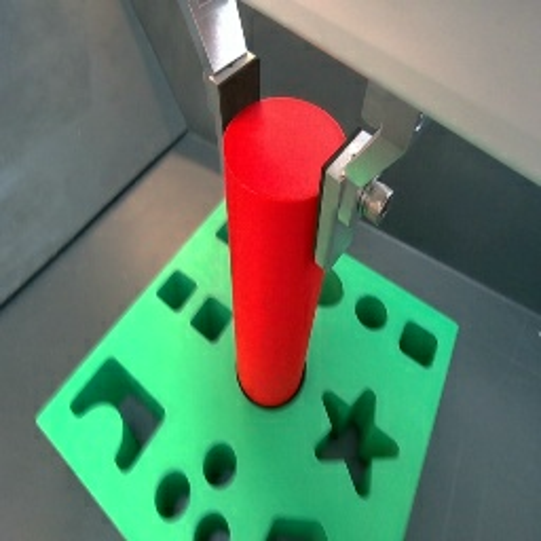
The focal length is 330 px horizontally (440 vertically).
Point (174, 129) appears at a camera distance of 19 inches.
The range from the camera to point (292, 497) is 8 inches.
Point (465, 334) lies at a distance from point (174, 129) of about 16 inches.
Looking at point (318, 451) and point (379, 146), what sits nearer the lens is point (379, 146).
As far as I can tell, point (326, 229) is 5 inches from the camera.
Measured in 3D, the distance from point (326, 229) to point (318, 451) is 6 inches.
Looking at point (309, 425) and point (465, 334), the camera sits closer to point (309, 425).
